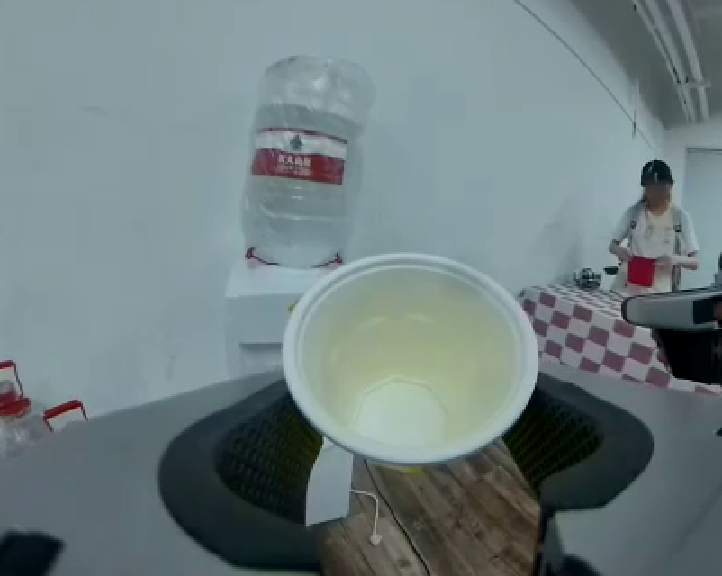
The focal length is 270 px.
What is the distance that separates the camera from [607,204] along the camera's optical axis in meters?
1.377

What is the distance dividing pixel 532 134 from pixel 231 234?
1.282 meters

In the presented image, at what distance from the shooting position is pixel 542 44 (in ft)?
2.638

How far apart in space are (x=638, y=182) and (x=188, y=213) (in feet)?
10.320

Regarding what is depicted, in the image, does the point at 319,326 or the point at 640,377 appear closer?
the point at 319,326

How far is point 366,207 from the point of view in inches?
32.47

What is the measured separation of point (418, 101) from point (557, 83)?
928mm

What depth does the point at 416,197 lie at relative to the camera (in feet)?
2.852

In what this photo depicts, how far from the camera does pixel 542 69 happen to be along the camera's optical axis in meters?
0.855

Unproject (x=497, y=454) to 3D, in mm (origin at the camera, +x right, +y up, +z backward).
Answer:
(586, -793, -1090)

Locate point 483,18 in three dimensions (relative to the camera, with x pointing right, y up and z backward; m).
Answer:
(0.456, 1.071, -0.683)

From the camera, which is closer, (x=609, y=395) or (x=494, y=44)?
(x=609, y=395)

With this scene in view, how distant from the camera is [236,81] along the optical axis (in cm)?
56.5

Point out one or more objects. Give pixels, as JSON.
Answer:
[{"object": "cup", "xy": [413, 360]}, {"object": "person", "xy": [650, 233]}]

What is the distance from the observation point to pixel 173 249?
66.2 cm

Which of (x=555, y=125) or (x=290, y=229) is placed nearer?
(x=290, y=229)

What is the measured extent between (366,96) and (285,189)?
11.33 inches

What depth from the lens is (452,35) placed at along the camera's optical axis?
0.684 metres
